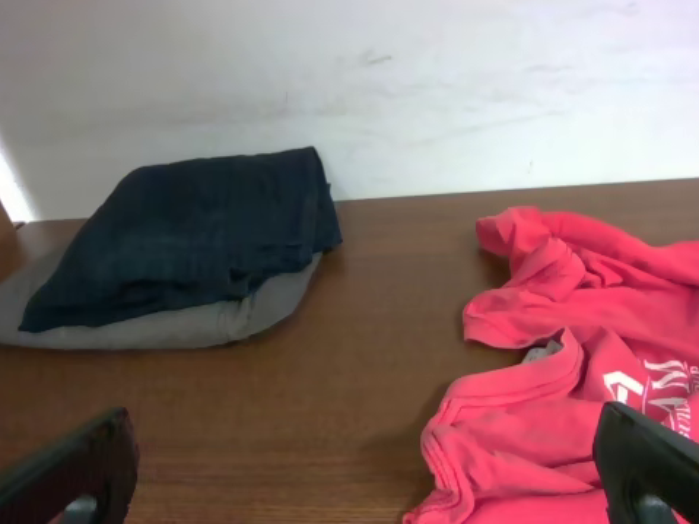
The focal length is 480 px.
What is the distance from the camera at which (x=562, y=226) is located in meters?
0.422

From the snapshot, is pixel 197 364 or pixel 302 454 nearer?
pixel 302 454

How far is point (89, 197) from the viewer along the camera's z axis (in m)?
0.682

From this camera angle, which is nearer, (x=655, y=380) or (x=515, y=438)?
(x=515, y=438)

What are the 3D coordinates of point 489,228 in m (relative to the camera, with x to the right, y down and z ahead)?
(0.136, -0.033, 0.454)

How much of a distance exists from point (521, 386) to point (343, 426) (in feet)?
0.383

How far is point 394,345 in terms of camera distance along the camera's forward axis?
0.371 m

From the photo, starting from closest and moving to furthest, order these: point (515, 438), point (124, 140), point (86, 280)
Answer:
point (515, 438), point (86, 280), point (124, 140)

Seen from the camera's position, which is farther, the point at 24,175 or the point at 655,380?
the point at 24,175

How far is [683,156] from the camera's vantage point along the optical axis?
56.1cm

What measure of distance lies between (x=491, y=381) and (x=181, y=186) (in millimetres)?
405

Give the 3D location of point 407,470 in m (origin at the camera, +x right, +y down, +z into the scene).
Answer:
(0.034, 0.121, 0.273)

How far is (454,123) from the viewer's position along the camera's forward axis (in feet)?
1.875

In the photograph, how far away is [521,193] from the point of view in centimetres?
58.6

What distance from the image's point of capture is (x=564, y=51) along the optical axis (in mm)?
518

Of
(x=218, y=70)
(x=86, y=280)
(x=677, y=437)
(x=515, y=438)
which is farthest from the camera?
(x=218, y=70)

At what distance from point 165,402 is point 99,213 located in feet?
0.833

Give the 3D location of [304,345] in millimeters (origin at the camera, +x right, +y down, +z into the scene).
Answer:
(-36, 67, 385)

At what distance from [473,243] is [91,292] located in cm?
36.2

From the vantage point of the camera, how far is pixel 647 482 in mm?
76

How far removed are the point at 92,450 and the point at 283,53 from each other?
547mm

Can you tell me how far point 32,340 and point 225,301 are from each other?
0.177m

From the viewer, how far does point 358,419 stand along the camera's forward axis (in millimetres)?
312
